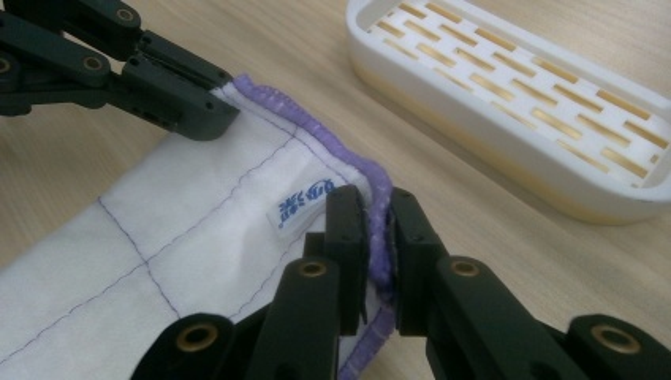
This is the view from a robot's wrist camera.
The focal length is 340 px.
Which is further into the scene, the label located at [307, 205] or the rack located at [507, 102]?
the rack
